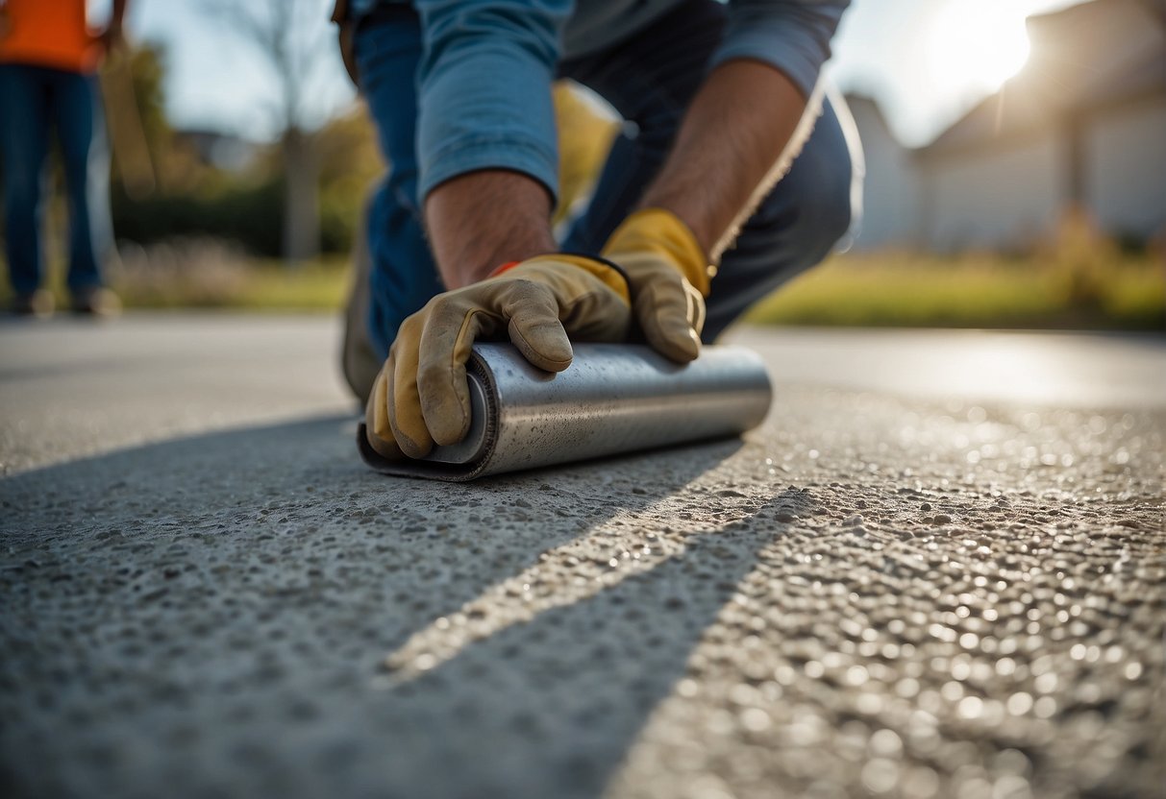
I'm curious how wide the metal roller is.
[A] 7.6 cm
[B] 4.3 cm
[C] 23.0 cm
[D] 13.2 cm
A
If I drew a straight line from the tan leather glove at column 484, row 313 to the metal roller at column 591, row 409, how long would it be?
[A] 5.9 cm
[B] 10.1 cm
B
